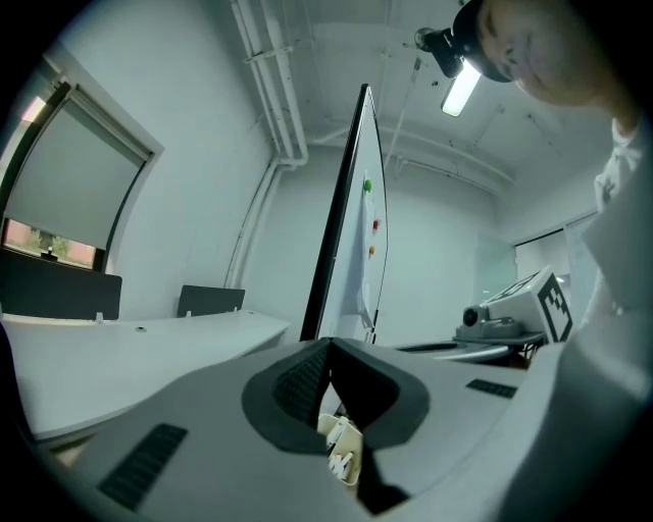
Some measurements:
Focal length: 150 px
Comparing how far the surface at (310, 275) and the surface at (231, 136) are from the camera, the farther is the surface at (310, 275).
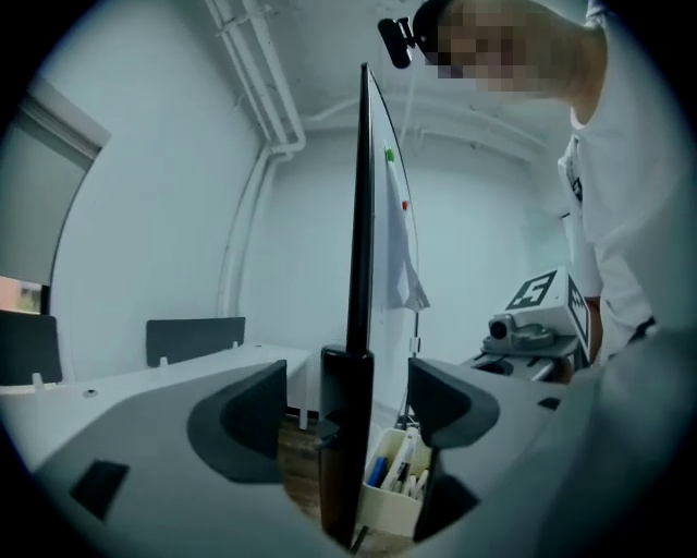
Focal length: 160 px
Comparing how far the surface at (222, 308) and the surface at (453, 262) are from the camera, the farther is the surface at (453, 262).
